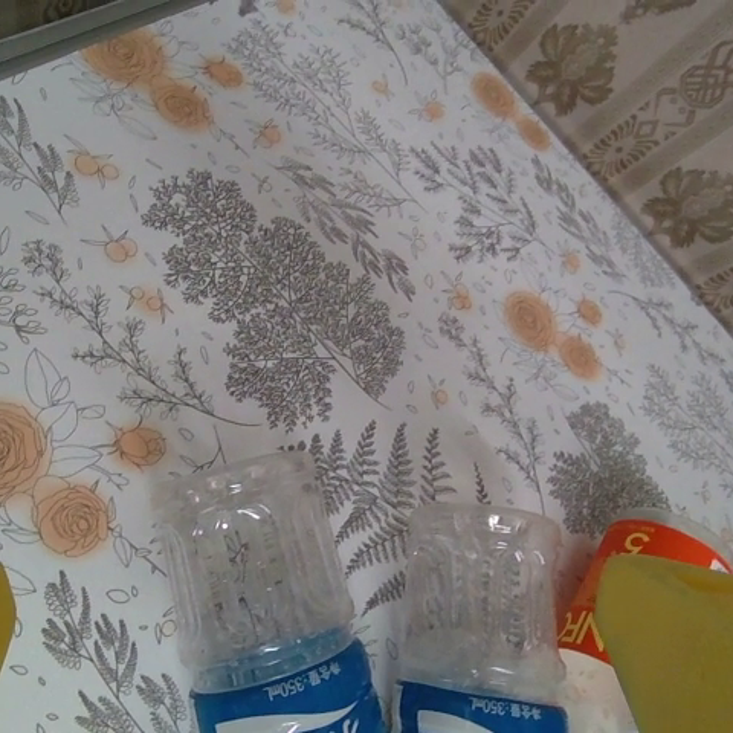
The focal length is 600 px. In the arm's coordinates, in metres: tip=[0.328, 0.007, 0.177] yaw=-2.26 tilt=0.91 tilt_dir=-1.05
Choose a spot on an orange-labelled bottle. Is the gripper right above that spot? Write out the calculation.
Orange-labelled bottle: at (663, 539)
Going straight down, the gripper lands at: (130, 598)
Offset right in the image ≈ 0.237 m
Offset up in the image ≈ 0.024 m
Image right, in the arm's axes = (cos(yaw), sin(yaw)) = (cos(-2.26), sin(-2.26)) = (-0.636, -0.772)
Image up, in the arm's axes = (-sin(yaw), cos(yaw)) = (0.772, -0.636)
Move = offset right × image right + offset up × image up = 0.237 × (-0.636, -0.772) + 0.024 × (0.772, -0.636) = (-0.132, -0.198) m
Target = tip + move = (0.328, 0.007) + (-0.132, -0.198) = (0.196, -0.191) m
Length of the move = √((-0.132)² + (-0.198)²) = 0.238 m
Lined up (within 0.02 m)? 0.238 ≥ 0.02, so no
